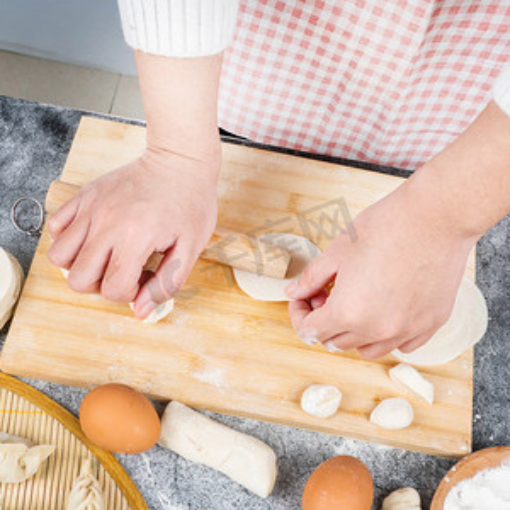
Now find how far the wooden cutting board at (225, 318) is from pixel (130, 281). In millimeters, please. 90 mm
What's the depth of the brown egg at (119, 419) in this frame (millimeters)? 584 mm
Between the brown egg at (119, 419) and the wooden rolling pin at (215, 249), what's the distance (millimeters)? 138 mm
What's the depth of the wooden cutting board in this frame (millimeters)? 653 mm
